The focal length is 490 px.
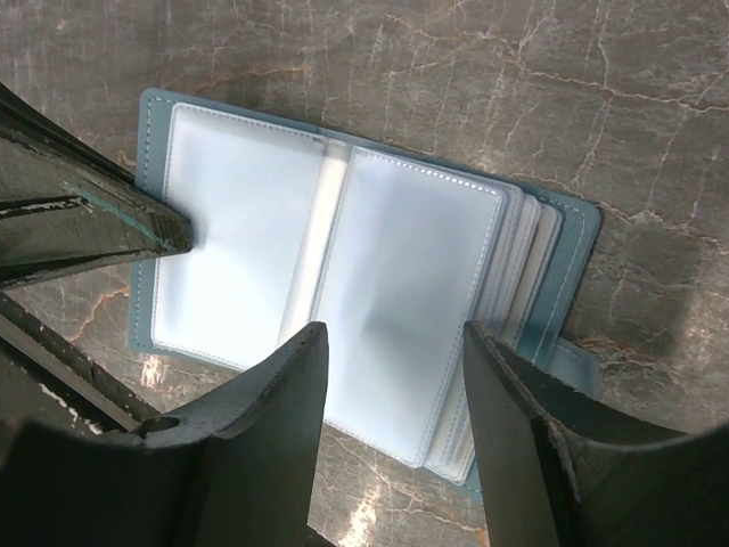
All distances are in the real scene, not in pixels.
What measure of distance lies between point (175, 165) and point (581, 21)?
5.42 inches

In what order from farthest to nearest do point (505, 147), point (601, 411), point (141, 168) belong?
point (141, 168) → point (505, 147) → point (601, 411)

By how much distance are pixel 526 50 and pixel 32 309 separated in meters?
0.30

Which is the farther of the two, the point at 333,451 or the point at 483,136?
the point at 333,451

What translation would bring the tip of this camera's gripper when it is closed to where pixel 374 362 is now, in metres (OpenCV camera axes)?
(-0.006, 0.013, 0.018)

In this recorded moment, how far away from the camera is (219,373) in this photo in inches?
8.87

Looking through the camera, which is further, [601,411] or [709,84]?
[709,84]

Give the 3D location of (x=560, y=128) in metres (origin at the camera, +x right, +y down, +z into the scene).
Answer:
(0.059, -0.043, 0.142)

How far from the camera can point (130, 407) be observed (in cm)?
28.3

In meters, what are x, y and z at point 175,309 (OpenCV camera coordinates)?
(-0.073, 0.014, 0.196)

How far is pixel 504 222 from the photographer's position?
0.471 ft

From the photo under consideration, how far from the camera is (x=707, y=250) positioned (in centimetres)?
12.6

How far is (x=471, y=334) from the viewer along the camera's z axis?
134 mm

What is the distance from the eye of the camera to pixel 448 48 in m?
0.16

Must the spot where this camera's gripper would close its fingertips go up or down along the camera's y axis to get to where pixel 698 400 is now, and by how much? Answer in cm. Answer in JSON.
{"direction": "down", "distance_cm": 1.8}

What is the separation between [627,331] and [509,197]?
5.2 cm

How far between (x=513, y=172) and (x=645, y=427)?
9.8cm

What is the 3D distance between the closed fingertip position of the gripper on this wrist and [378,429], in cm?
4.1

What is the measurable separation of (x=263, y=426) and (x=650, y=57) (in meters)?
0.14

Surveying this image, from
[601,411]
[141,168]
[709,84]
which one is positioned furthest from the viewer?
[141,168]

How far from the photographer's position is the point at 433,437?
0.16 meters

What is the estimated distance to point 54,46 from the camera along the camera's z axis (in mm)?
266

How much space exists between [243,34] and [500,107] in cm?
11.3

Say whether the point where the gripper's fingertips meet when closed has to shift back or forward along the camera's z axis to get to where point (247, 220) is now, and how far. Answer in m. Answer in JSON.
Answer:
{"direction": "forward", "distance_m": 0.028}

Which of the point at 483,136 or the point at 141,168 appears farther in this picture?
the point at 141,168

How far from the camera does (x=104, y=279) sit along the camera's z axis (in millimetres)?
262

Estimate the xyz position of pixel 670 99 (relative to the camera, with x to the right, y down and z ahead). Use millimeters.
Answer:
(83, -47, 127)
